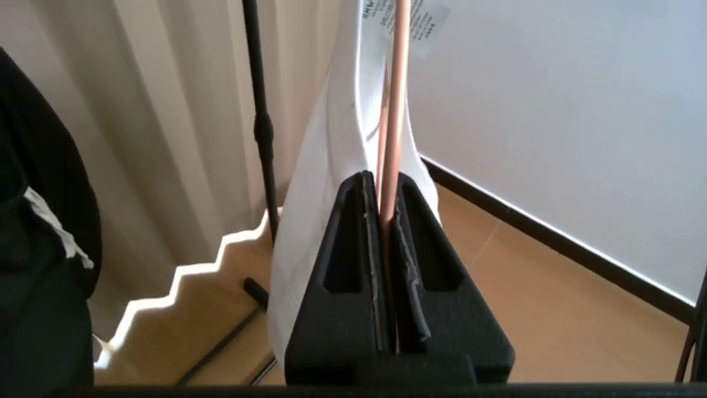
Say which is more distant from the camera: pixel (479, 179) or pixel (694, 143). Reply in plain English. pixel (479, 179)
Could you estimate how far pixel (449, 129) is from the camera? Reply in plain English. Depth: 1.48 meters.
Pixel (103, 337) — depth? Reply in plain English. Around 1.11 meters.
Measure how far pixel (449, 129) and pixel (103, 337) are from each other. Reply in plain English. Around 1.42 meters.
